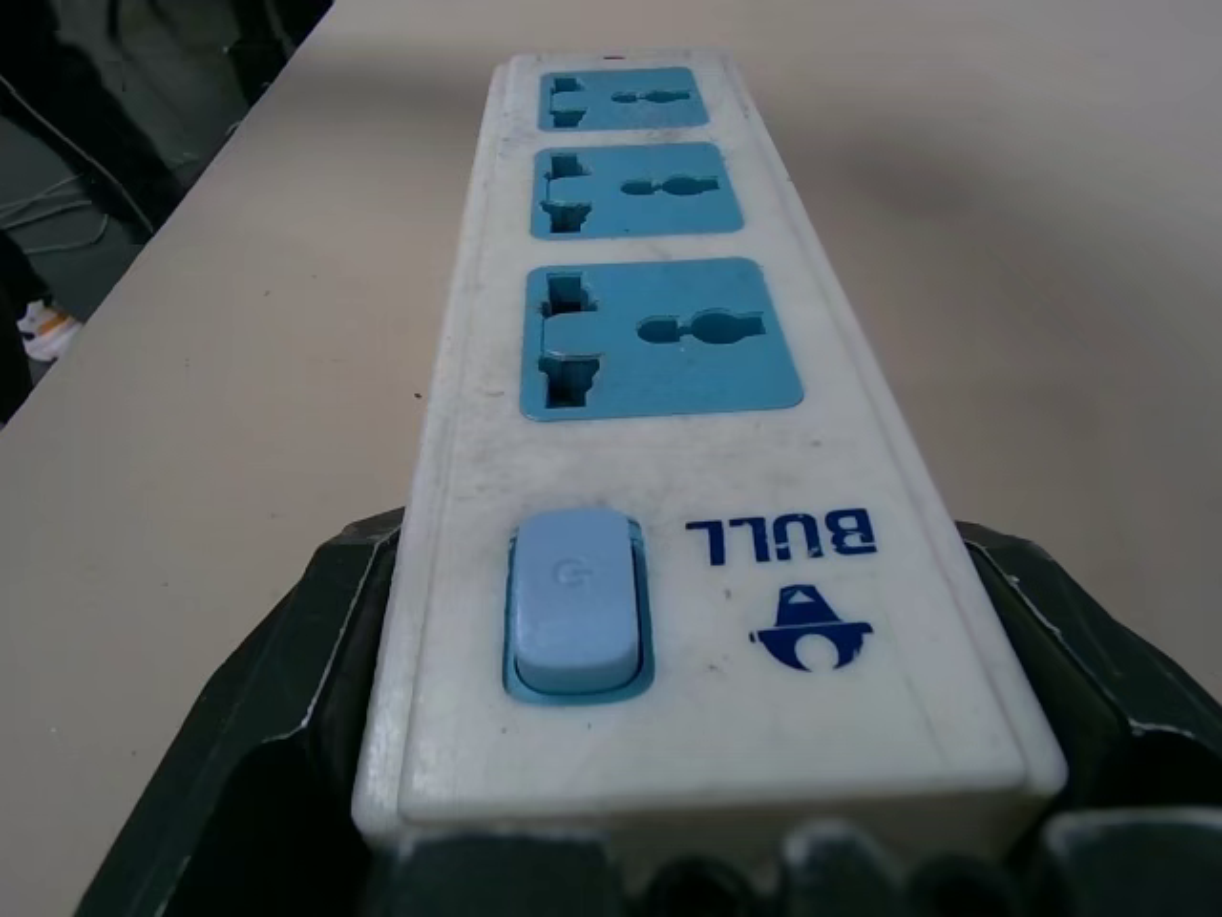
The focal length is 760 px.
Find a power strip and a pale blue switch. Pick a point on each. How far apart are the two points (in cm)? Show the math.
Power strip: at (694, 621), depth: about 6.5 cm
Pale blue switch: at (575, 621), depth: about 6.3 cm
Gap in the image plane: about 1.0 cm
Depth gap = 6.5 - 6.3 = 0.2 cm
Distance = sqrt(gap in the image plane^2 + depth gap^2) = sqrt(1.0^2 + 0.2^2) = 1.0 cm
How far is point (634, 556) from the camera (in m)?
0.070
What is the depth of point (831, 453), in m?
0.077
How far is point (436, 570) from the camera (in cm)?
6.9
